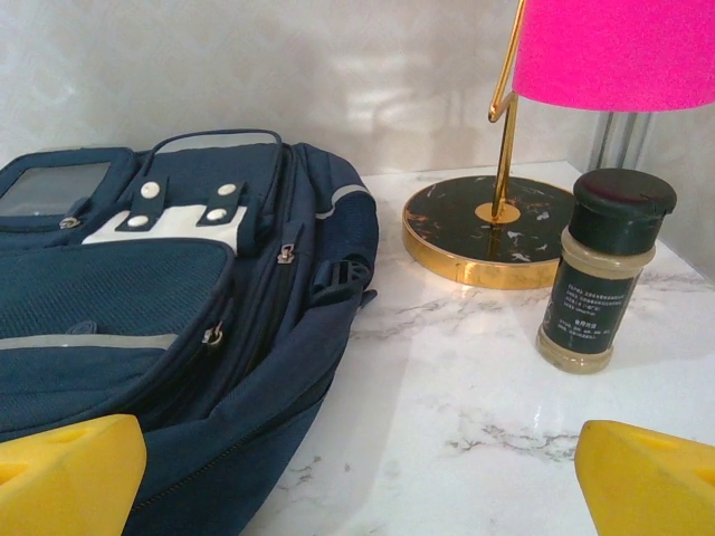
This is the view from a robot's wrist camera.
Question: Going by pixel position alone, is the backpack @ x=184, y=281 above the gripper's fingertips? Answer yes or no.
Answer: Yes.

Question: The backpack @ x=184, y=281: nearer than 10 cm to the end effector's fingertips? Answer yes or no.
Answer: No.

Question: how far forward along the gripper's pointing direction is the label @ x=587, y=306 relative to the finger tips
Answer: ~12.2 cm.

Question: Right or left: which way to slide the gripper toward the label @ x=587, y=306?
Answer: Right.

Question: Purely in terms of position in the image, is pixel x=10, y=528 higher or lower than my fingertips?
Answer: Lower.

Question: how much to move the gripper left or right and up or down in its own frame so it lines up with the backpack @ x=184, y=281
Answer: Left: 9.3 cm and down: 3.0 cm.

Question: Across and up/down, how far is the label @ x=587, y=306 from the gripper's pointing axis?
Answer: Right: 11.3 cm and down: 3.5 cm.

